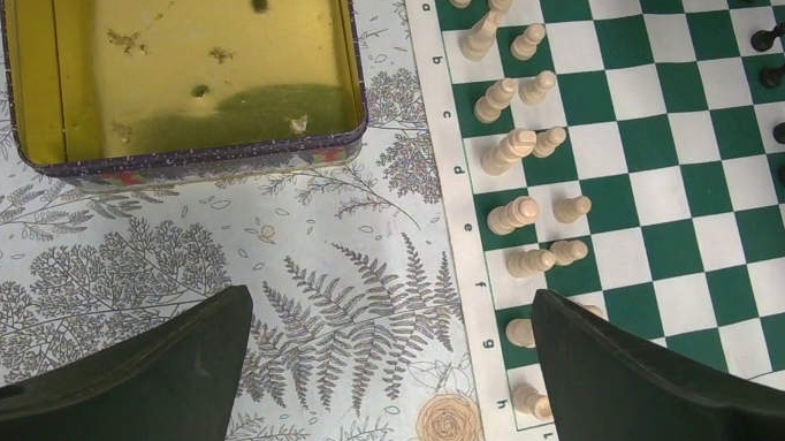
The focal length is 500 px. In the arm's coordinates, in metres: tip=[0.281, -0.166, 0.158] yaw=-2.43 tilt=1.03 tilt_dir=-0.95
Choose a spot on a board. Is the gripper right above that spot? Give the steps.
Board: pixel (691, 271)
Going straight down, the gripper lands at: (357, 305)
Offset right in the picture ≈ 0.223 m
Offset up in the picture ≈ 0.024 m
Picture right, in the arm's axes = (cos(yaw), sin(yaw)) = (cos(-2.43), sin(-2.43)) = (-0.757, -0.653)
Picture up, in the arm's axes = (-sin(yaw), cos(yaw)) = (0.653, -0.757)
Move = offset right · picture right + offset up · picture up = 0.223 · (-0.757, -0.653) + 0.024 · (0.653, -0.757) = (-0.153, -0.164) m
New position = tip + move = (0.281, -0.166) + (-0.153, -0.164) = (0.128, -0.330) m
Length of the move = √((-0.153)² + (-0.164)²) = 0.224 m
Lined up (within 0.02 m)? 0.224 ≥ 0.02, so no
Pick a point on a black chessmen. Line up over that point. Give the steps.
Black chessmen: pixel (762, 38)
Going straight down, the gripper lands at: (357, 305)
Offset right in the picture ≈ 0.290 m
Offset up in the picture ≈ 0.194 m
Picture right, in the arm's axes = (cos(yaw), sin(yaw)) = (cos(-2.43), sin(-2.43)) = (-0.757, -0.653)
Picture up, in the arm's axes = (-sin(yaw), cos(yaw)) = (0.653, -0.757)
Move = offset right · picture right + offset up · picture up = 0.290 · (-0.757, -0.653) + 0.194 · (0.653, -0.757) = (-0.093, -0.336) m
New position = tip + move = (0.281, -0.166) + (-0.093, -0.336) = (0.188, -0.502) m
Length of the move = √((-0.093)² + (-0.336)²) = 0.349 m
Already lined up (within 0.02 m)? 0.349 ≥ 0.02, so no
